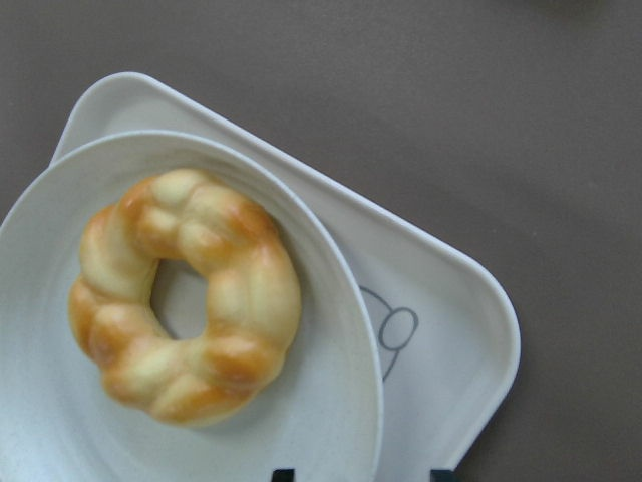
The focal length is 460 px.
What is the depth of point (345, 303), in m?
0.179
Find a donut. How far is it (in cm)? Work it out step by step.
Location: (177, 215)
Edges: (124, 195), (246, 403)
Size in pixels = sqrt((246 - 124)^2 + (403 - 195)^2) = 241 px
Physical size ≈ 9.8 cm
Depth = focal length * physical size / size in pixels = 460 * 9.8 / 241 = 18.7 cm
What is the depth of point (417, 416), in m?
0.176
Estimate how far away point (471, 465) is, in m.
0.173
